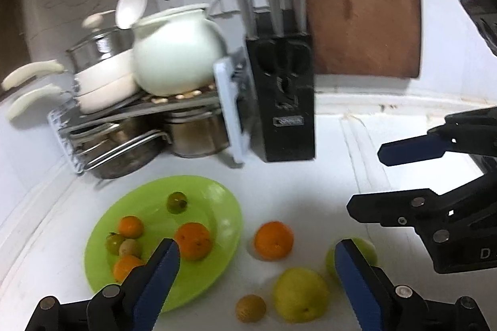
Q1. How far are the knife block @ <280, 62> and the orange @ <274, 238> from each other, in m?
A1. 0.212 m

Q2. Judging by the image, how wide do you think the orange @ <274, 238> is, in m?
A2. 0.040 m

